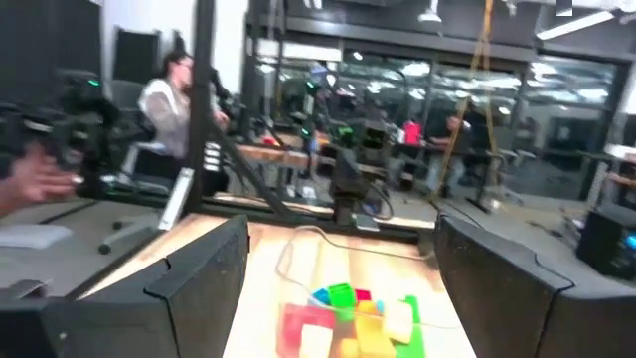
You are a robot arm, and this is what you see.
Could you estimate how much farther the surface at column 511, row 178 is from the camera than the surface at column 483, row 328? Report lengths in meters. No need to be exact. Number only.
4.6
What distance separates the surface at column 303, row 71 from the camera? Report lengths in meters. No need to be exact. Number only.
3.9
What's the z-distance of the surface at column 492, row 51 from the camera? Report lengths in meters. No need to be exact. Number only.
4.2
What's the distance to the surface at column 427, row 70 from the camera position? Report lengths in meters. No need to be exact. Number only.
4.3
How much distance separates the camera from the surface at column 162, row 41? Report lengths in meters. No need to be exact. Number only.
3.2
